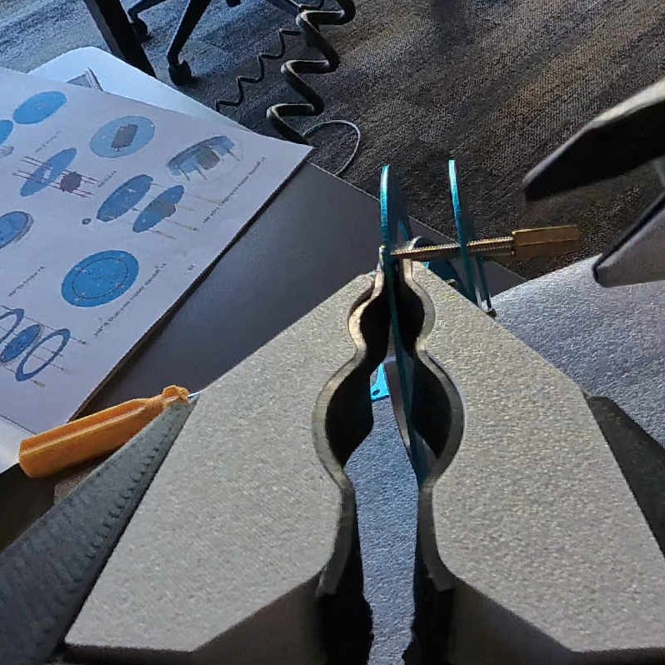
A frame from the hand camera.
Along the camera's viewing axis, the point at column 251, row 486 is 8.4 cm out.
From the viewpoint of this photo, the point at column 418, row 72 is 173.2 cm away.
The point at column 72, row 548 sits 7.8 cm from the camera.
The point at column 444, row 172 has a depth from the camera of 145.7 cm.
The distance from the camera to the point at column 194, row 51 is 208.8 cm.
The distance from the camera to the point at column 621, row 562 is 6.9 cm.
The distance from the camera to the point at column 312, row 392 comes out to 9.9 cm.
